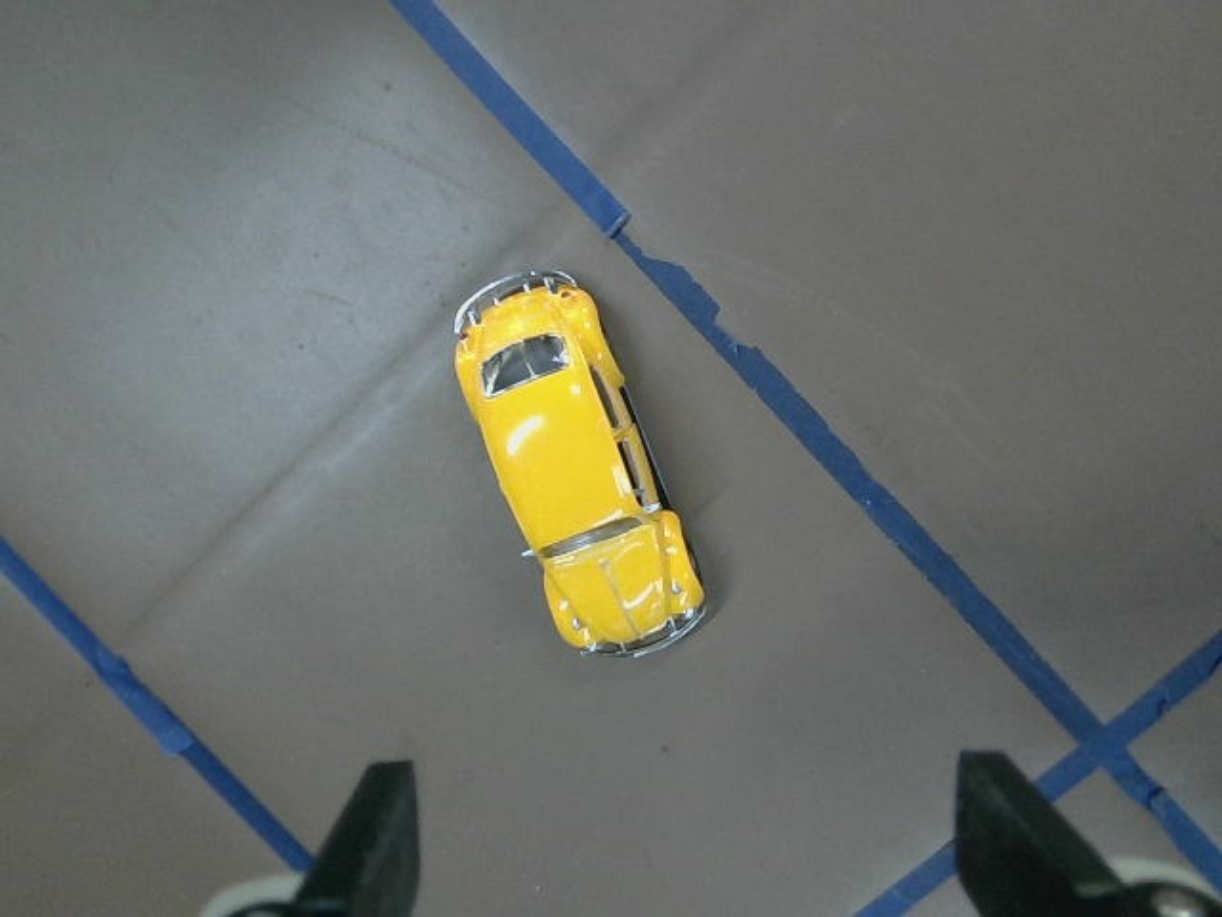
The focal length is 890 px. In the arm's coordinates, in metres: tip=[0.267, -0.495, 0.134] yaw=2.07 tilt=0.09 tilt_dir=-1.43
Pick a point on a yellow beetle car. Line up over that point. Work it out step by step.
Yellow beetle car: at (541, 381)
Spot straight below the gripper: (687, 612)
Error right in the picture ~ -0.040 m
Error up in the picture ~ 0.073 m
Picture right, in the arm's axes = (cos(yaw), sin(yaw)) = (cos(2.07), sin(2.07)) = (-0.479, 0.878)
Picture up, in the arm's axes = (-sin(yaw), cos(yaw)) = (-0.878, -0.479)
Move = error right * picture right + error up * picture up = -0.040 * (-0.479, 0.878) + 0.073 * (-0.878, -0.479) = (-0.045, -0.070) m
New position = tip + move = (0.267, -0.495) + (-0.045, -0.070) = (0.222, -0.565) m
Length of the move = sqrt((-0.045)**2 + (-0.070)**2) = 0.083 m
Lined up before the move (within 0.02 m)? 0.083 >= 0.02, so no
